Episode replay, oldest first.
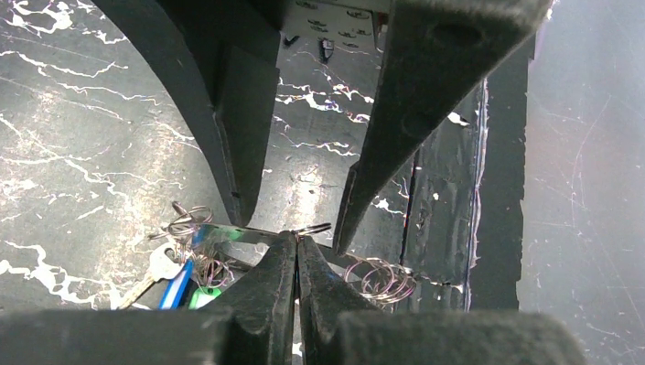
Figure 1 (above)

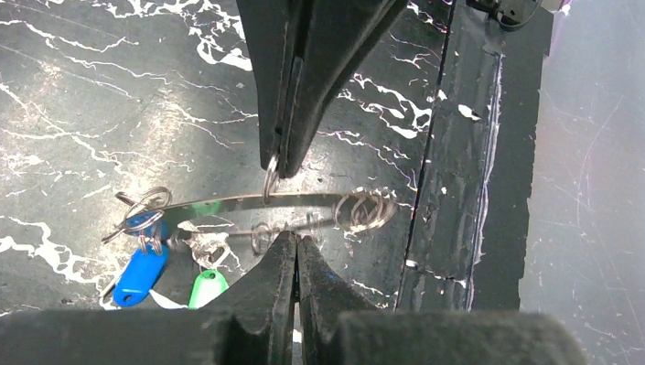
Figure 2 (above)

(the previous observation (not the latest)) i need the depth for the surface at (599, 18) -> ~541 mm.
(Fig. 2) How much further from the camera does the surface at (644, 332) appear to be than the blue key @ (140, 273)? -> ~156 mm.
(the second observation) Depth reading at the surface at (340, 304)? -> ~80 mm.
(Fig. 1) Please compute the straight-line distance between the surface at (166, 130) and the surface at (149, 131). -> ~12 mm.
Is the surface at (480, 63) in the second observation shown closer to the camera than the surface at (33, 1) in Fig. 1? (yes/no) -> No.
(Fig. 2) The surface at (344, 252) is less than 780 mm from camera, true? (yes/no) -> Yes.
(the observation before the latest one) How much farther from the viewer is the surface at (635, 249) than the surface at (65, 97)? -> ~148 mm.
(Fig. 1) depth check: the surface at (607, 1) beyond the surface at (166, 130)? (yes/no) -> Yes.
